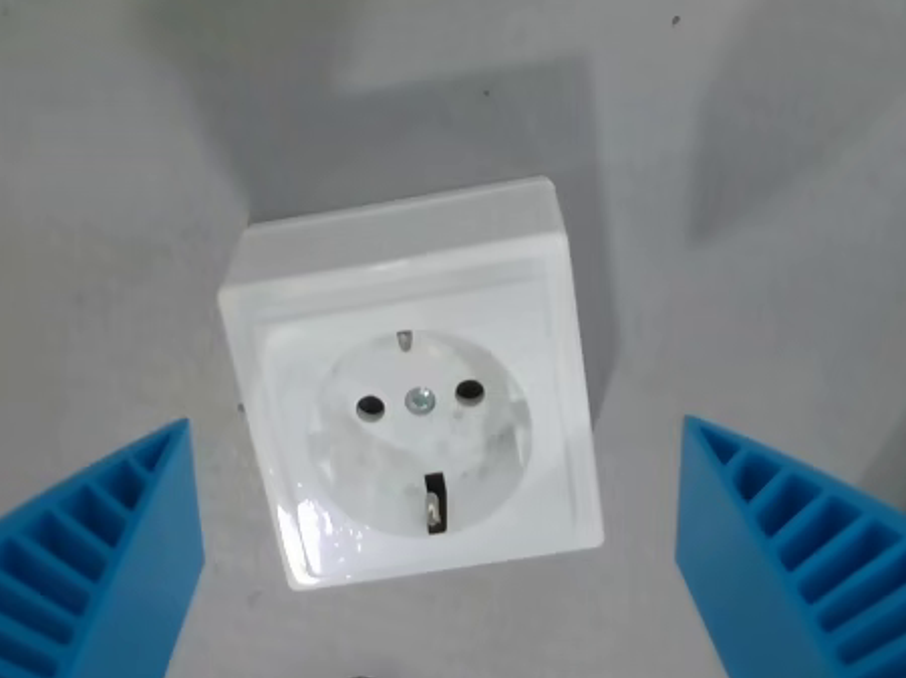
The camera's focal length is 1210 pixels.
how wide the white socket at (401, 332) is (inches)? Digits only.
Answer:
2.4
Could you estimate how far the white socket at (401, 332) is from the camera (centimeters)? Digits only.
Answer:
21.8
